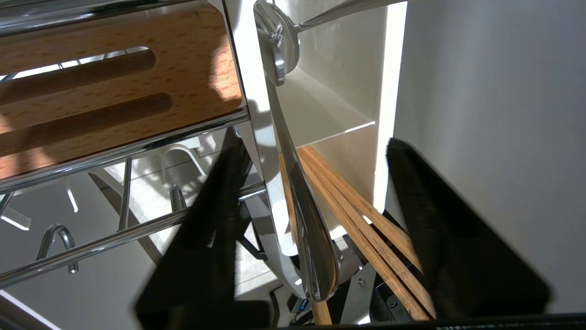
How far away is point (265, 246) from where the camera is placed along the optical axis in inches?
28.17

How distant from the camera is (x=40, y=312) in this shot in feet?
1.184

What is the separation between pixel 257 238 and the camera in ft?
2.282
